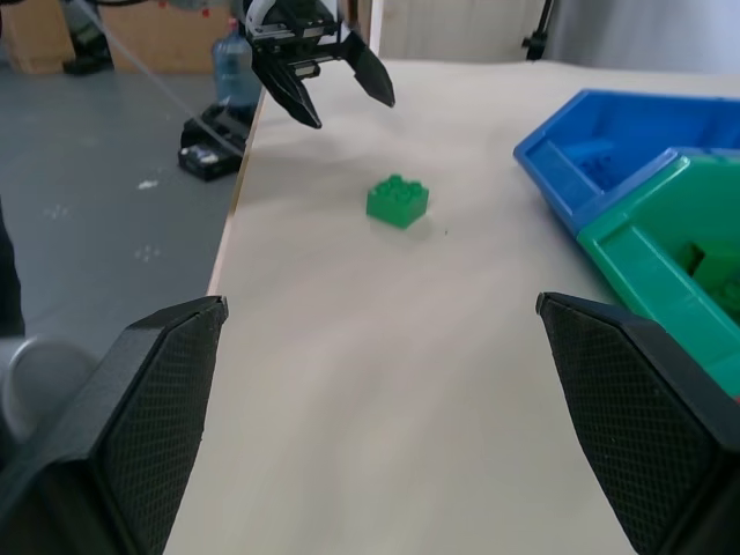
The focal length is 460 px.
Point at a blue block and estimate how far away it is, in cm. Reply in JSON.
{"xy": [607, 141], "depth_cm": 35.0}
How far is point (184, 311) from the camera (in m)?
0.084
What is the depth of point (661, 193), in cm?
24.2
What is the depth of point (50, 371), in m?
0.320
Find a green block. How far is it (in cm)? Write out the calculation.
Location: (397, 201)
Endpoints: (369, 192), (426, 210)
Span in the image = sqrt((426 - 369)^2 + (210 - 192)^2) = 60 px
Real span: about 4.2 cm
Depth = focal length * real span / span in the image = 460 * 4.2 / 60 = 32.2 cm
